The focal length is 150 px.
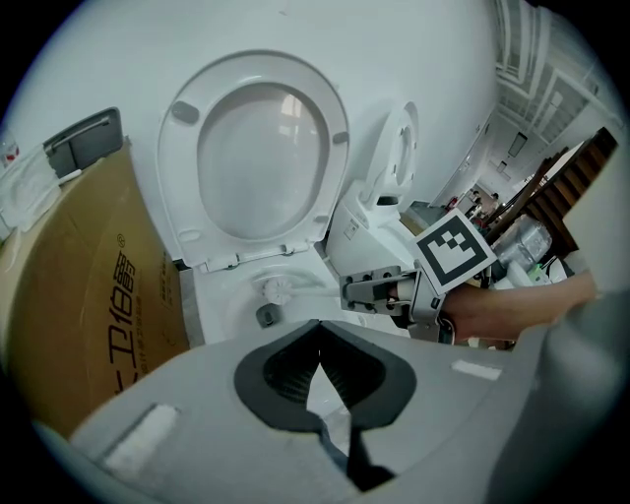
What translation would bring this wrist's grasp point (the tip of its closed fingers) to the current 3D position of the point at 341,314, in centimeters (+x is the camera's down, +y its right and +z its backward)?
(11.8, 5.5, -26.1)

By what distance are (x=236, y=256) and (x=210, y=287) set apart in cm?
9.8

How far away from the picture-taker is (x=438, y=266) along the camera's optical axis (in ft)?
0.39

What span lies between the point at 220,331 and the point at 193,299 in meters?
0.51

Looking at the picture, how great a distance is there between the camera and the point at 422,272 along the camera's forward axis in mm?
130

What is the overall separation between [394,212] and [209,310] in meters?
0.98

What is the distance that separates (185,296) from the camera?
1.819 ft

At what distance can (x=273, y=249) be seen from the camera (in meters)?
0.39

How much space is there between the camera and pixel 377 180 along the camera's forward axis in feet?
1.89

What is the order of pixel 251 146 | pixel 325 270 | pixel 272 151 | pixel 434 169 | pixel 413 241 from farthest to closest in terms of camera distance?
pixel 434 169, pixel 325 270, pixel 272 151, pixel 251 146, pixel 413 241

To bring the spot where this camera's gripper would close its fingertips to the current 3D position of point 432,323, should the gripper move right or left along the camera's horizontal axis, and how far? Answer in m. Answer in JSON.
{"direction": "right", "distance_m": 0.116}

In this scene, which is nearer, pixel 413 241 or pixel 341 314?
pixel 413 241

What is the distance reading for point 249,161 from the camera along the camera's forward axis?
21.7 cm

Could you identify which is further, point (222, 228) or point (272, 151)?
point (222, 228)

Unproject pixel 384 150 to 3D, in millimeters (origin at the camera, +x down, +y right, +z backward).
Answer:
(-411, 276, -512)

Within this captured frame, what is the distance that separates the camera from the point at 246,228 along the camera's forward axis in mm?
302

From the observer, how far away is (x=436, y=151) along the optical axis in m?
1.01

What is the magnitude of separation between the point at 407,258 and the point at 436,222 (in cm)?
79.7

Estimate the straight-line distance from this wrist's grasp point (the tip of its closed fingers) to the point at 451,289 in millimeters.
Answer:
126

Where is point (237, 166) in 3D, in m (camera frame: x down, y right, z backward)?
(-0.139, -0.133, -0.211)

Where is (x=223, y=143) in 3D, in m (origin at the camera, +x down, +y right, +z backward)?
(-0.162, -0.141, -0.174)

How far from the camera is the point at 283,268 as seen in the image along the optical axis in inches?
16.41

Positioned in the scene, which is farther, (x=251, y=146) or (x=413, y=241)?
(x=251, y=146)

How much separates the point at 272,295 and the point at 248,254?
0.14 meters

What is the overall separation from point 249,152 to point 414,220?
1.91 meters

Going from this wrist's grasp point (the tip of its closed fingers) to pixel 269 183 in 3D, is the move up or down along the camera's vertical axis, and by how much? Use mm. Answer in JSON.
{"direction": "up", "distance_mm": 181}

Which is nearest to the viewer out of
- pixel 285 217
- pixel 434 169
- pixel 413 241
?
pixel 413 241
